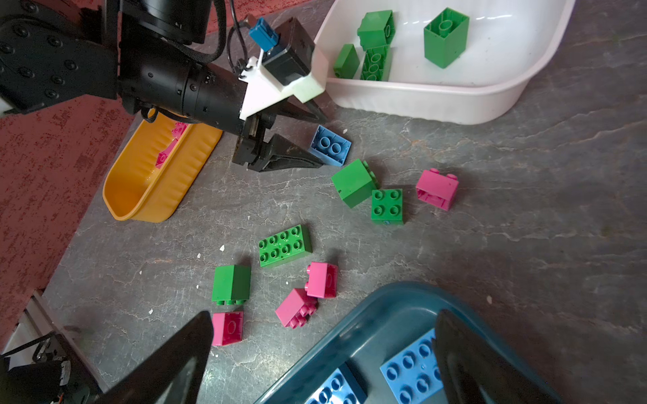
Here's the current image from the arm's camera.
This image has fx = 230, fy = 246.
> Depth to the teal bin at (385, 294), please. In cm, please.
16.9 cm
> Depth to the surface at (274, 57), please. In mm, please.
168 mm
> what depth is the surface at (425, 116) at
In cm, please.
25.6 cm
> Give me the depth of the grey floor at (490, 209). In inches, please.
8.4 in
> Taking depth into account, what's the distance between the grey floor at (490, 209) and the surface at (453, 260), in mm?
57 mm
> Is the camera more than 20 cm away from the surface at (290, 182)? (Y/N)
Y
